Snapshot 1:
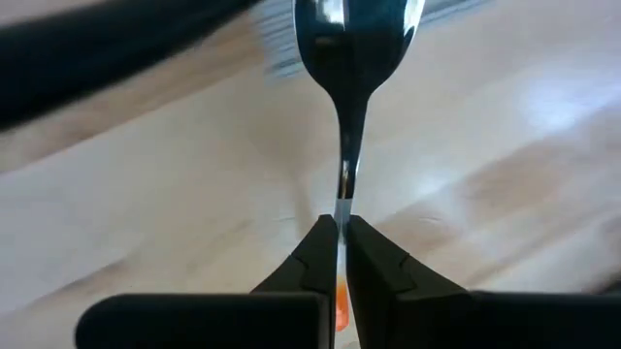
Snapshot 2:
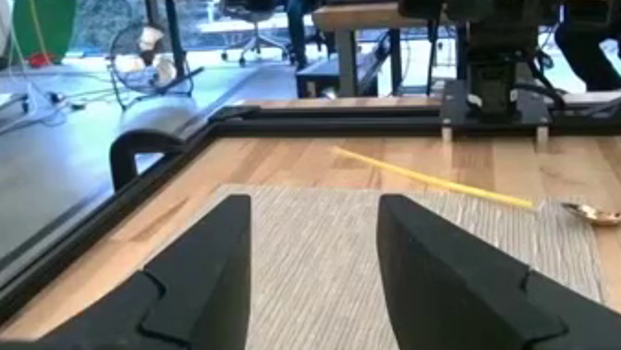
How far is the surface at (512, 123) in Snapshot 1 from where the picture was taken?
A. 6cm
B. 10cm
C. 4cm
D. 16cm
D.
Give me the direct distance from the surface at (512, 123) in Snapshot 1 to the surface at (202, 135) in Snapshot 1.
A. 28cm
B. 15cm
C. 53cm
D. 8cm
B.
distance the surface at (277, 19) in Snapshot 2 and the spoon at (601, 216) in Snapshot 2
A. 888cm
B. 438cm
B.
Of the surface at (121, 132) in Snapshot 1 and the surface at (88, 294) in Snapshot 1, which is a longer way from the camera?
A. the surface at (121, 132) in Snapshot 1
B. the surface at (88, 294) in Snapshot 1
B.
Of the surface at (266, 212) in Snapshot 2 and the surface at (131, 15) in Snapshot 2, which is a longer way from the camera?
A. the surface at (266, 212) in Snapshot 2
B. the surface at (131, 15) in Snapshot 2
B.
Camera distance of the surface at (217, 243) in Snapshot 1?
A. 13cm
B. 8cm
A.
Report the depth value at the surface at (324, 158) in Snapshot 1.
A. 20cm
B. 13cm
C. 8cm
B.
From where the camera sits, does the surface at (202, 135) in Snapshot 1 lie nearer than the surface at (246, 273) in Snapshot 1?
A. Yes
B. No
A.
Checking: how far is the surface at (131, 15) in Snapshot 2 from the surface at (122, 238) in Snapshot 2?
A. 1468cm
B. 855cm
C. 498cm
C.
